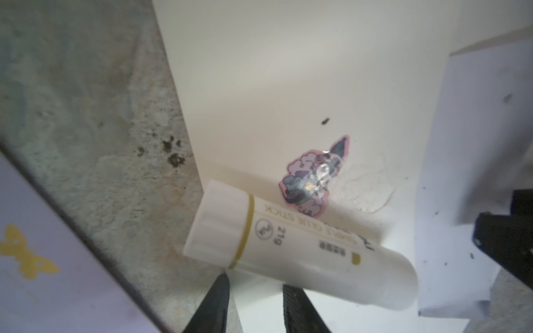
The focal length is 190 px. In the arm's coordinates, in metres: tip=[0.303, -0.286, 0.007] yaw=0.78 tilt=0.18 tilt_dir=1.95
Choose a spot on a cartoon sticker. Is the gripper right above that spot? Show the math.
Cartoon sticker: at (311, 178)
Going straight down, the gripper lands at: (255, 282)
Error right in the image ≈ 0.024 m
Error up in the image ≈ 0.052 m
Image right, in the arm's axes = (cos(yaw), sin(yaw)) = (cos(0.78), sin(0.78)) = (0.711, 0.703)
Image up, in the arm's axes = (-sin(yaw), cos(yaw)) = (-0.703, 0.711)
Move = error right × image right + error up × image up = 0.024 × (0.711, 0.703) + 0.052 × (-0.703, 0.711) = (-0.019, 0.054) m
Goal = tip + move = (0.303, -0.286) + (-0.019, 0.054) = (0.284, -0.232) m
Distance to move = √((-0.019)² + 0.054²) = 0.057 m
Lined up (within 0.02 m)? 0.057 ≥ 0.02, so no
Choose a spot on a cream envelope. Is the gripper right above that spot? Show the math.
Cream envelope: at (288, 72)
Going straight down, the gripper lands at: (255, 282)
Error right in the image ≈ 0.012 m
Error up in the image ≈ 0.091 m
Image right, in the arm's axes = (cos(yaw), sin(yaw)) = (cos(0.78), sin(0.78)) = (0.711, 0.703)
Image up, in the arm's axes = (-sin(yaw), cos(yaw)) = (-0.703, 0.711)
Move = error right × image right + error up × image up = 0.012 × (0.711, 0.703) + 0.091 × (-0.703, 0.711) = (-0.055, 0.073) m
Goal = tip + move = (0.303, -0.286) + (-0.055, 0.073) = (0.248, -0.213) m
Distance to move = √((-0.055)² + 0.073²) = 0.091 m
Lined up (within 0.02 m)? 0.091 ≥ 0.02, so no
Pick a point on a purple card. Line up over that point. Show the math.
Purple card: at (43, 274)
Going straight down, the gripper lands at: (255, 282)
Error right in the image ≈ -0.096 m
Error up in the image ≈ 0.012 m
Image right, in the arm's axes = (cos(yaw), sin(yaw)) = (cos(0.78), sin(0.78)) = (0.711, 0.703)
Image up, in the arm's axes = (-sin(yaw), cos(yaw)) = (-0.703, 0.711)
Move = error right × image right + error up × image up = -0.096 × (0.711, 0.703) + 0.012 × (-0.703, 0.711) = (-0.077, -0.059) m
Goal = tip + move = (0.303, -0.286) + (-0.077, -0.059) = (0.226, -0.345) m
Distance to move = √((-0.077)² + (-0.059)²) = 0.097 m
Lined up to begin with (within 0.02 m)? 0.097 ≥ 0.02, so no
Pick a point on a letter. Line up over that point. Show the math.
Letter: at (475, 144)
Going straight down, the gripper lands at: (255, 282)
Error right in the image ≈ 0.096 m
Error up in the image ≈ 0.066 m
Image right, in the arm's axes = (cos(yaw), sin(yaw)) = (cos(0.78), sin(0.78)) = (0.711, 0.703)
Image up, in the arm's axes = (-sin(yaw), cos(yaw)) = (-0.703, 0.711)
Move = error right × image right + error up × image up = 0.096 × (0.711, 0.703) + 0.066 × (-0.703, 0.711) = (0.022, 0.114) m
Goal = tip + move = (0.303, -0.286) + (0.022, 0.114) = (0.325, -0.172) m
Distance to move = √(0.022² + 0.114²) = 0.116 m
Lined up to begin with (within 0.02 m)? 0.116 ≥ 0.02, so no
